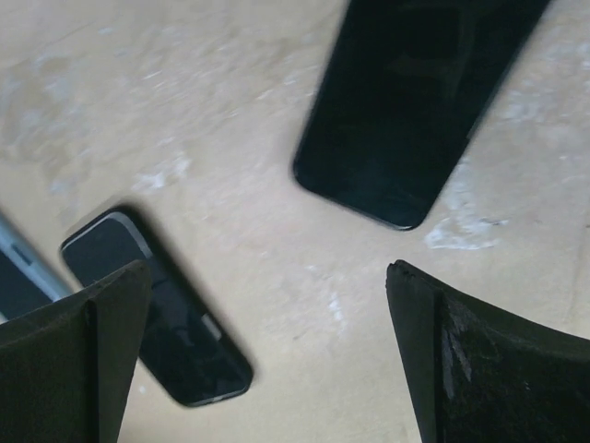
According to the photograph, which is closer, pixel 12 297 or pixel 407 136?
pixel 407 136

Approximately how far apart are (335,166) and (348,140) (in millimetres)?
14

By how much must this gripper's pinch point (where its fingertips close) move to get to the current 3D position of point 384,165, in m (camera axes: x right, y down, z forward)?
(0.052, -0.044, 0.041)

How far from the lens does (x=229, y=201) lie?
22.6 cm

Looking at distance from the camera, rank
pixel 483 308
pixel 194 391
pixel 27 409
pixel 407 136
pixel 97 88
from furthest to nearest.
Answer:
pixel 194 391, pixel 97 88, pixel 407 136, pixel 483 308, pixel 27 409

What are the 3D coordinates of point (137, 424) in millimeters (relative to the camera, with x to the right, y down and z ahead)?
(-136, 175, 333)

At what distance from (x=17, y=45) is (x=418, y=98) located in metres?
0.223

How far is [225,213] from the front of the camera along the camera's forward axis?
0.754 feet

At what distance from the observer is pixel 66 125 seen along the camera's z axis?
0.234 meters

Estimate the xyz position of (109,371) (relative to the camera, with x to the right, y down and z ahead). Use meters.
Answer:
(-0.052, 0.042, 0.108)

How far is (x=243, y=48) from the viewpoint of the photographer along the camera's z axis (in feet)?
0.630

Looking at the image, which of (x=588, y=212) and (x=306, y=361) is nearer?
(x=588, y=212)

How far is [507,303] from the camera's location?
209 millimetres

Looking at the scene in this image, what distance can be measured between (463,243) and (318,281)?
8.0 centimetres

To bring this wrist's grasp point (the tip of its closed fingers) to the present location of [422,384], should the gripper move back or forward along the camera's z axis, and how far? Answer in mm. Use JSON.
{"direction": "back", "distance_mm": 33}

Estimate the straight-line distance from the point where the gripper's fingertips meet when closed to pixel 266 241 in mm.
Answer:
82

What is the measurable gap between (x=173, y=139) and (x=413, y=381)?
170 millimetres

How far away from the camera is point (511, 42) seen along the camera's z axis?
15.9 centimetres

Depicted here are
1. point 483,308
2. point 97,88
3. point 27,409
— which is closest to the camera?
point 27,409

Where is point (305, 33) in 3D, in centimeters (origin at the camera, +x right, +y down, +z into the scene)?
(0.5, -8.5, 18.3)

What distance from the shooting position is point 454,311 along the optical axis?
0.321 ft

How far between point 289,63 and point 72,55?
125 mm

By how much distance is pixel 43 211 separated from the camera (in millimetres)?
266

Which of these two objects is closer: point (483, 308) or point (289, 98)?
point (483, 308)

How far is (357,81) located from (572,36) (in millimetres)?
83

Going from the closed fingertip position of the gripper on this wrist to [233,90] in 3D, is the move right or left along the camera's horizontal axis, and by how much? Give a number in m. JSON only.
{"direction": "left", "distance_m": 0.021}

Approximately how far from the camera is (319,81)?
18.9 centimetres
